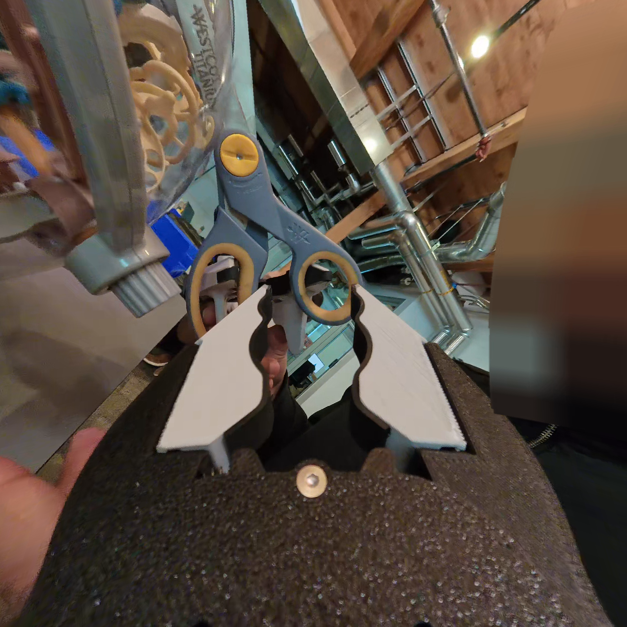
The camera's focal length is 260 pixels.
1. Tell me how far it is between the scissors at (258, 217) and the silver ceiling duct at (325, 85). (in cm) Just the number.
303
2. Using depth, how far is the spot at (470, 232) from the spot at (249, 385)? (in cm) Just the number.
380
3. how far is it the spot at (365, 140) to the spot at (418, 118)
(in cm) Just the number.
84
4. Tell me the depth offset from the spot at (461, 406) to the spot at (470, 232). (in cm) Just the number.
312
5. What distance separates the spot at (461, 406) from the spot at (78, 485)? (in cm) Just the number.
9
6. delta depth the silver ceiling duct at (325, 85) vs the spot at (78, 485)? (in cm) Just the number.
233
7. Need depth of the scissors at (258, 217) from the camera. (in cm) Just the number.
13
